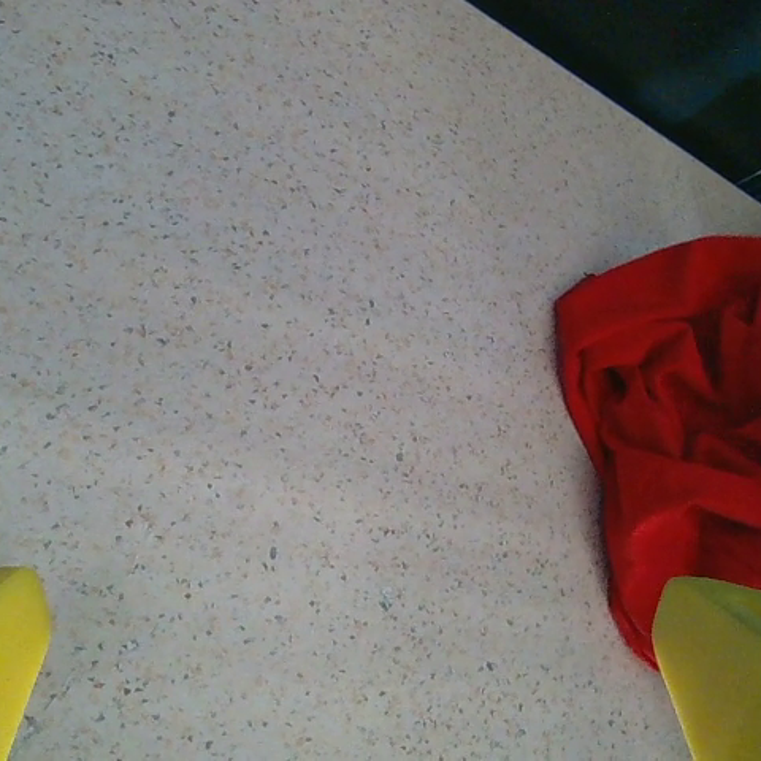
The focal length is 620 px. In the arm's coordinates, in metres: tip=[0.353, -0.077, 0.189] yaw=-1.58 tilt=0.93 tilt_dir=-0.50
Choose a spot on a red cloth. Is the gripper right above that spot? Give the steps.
Red cloth: at (706, 347)
Spot straight below the gripper: (107, 588)
Gap right in the image ≈ 0.341 m
Gap up in the image ≈ 0.147 m
Image right, in the arm's axes = (cos(yaw), sin(yaw)) = (cos(-1.58), sin(-1.58)) = (-0.009, -1.000)
Image up, in the arm's axes = (-sin(yaw), cos(yaw)) = (1.000, -0.009)
Move = gap right * image right + gap up * image up = 0.341 * (-0.009, -1.000) + 0.147 * (1.000, -0.009) = (0.144, -0.342) m
Goal = tip + move = (0.353, -0.077) + (0.144, -0.342) = (0.497, -0.419) m
Distance to move = sqrt(0.144^2 + (-0.342)^2) = 0.371 m
Lined up (within 0.02 m)? 0.371 >= 0.02, so no
